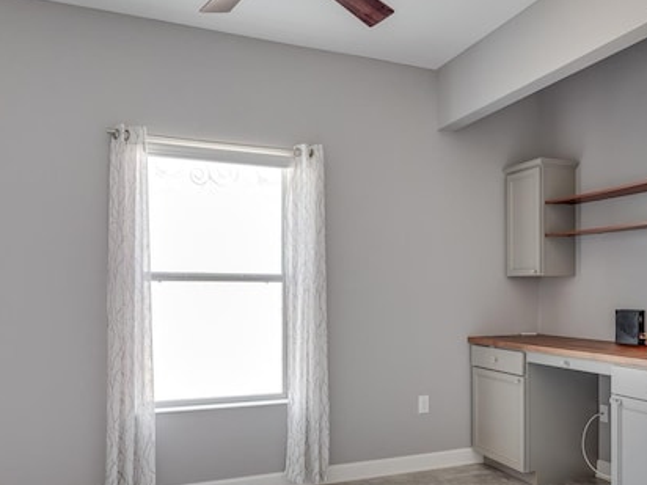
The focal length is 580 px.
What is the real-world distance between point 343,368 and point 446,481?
98cm

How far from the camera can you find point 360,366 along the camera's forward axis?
3.77 metres

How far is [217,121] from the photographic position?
11.7 ft

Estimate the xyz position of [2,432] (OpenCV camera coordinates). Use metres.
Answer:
(-1.64, 0.98, 3.08)

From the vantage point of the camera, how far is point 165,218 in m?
3.47

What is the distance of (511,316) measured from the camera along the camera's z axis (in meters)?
4.18

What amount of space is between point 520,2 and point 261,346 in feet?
7.99

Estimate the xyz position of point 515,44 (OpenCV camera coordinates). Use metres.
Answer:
(1.07, -1.09, 3.24)

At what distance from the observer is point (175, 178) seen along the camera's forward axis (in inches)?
138

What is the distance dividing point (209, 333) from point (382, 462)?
4.65 feet

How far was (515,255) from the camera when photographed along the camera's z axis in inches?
161

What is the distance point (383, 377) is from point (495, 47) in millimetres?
2166

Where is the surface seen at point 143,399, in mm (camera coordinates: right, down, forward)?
(-969, 855, 3206)

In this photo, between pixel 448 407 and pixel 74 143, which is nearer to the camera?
pixel 74 143

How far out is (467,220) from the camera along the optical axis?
4.11m

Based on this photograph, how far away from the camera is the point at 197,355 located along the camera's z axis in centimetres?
348

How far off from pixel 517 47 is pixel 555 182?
1085mm

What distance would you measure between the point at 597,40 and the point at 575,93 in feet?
4.89

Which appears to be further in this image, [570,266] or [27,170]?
[570,266]

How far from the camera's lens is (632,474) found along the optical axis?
8.57 feet

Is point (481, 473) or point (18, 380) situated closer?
point (18, 380)
